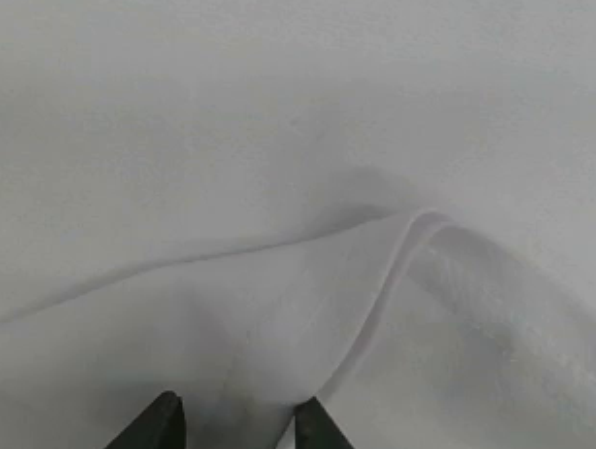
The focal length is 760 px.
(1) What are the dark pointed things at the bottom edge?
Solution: Gripper finger tips
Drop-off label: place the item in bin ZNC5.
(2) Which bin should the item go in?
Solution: The item should go in bin ZNC5.
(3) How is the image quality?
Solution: The image is dim, soft and low in contrast, with little fine detail.
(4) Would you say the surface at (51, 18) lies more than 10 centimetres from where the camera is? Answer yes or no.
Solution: Yes.
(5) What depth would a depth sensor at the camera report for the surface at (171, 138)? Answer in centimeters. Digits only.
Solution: 15.2
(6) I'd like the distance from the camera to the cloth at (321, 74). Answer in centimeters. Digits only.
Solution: 15.7
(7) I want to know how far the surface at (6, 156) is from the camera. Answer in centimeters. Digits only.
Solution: 14.7
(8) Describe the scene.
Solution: Pale grey-white fabric fills most of the view, with a raised fold running across it and a seam-like ridge curving down to the bottom. Two dark gripper tips show at the bottom edge, one of them by the end of the ridge.
